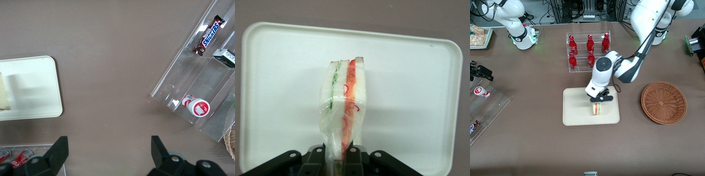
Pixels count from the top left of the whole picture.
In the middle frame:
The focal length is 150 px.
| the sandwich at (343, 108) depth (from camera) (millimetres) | 124 |
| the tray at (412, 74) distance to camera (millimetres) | 280 |
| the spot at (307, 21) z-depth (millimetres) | 256 |
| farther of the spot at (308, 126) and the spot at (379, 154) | spot at (308, 126) |
